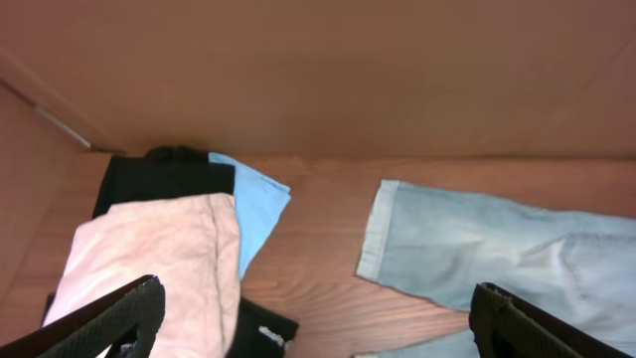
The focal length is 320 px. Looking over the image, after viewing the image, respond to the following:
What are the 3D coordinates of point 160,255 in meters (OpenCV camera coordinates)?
(-0.268, 0.127, 0.541)

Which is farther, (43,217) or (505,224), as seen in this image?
(43,217)

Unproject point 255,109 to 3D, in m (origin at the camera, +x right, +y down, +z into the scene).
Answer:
(-0.104, -0.115, 0.530)

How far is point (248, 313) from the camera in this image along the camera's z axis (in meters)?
0.51

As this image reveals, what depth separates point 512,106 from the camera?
0.51 metres

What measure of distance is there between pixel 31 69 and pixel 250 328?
1.661 feet

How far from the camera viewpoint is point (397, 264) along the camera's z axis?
552 mm

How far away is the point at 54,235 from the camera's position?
0.61 metres

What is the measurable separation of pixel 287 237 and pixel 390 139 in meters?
0.26

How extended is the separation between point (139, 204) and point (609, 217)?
0.85 m

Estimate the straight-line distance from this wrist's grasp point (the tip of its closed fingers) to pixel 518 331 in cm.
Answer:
5.2

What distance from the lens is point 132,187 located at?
60.8 centimetres

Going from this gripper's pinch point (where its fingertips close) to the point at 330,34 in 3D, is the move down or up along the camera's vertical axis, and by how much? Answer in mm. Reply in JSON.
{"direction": "up", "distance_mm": 210}

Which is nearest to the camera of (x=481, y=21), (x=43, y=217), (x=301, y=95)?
(x=481, y=21)

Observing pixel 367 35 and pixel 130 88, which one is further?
pixel 130 88

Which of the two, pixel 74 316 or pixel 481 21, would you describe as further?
pixel 481 21

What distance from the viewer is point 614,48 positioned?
0.40 metres

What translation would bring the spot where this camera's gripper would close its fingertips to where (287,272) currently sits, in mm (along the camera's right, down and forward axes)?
(-53, 126, 457)

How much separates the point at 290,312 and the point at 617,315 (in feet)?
1.67

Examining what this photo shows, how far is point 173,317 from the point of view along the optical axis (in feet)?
1.57

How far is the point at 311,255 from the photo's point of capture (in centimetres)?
56.6

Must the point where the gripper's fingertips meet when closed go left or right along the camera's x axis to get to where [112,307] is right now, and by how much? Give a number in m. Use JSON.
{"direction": "left", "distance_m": 0.046}

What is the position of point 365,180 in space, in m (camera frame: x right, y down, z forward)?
(0.090, 0.001, 0.635)

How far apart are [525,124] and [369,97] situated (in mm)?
284

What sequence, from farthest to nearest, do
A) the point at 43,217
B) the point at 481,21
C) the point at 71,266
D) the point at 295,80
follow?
the point at 43,217, the point at 71,266, the point at 295,80, the point at 481,21

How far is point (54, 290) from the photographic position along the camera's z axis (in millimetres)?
555

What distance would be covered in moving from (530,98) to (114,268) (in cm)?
71.7
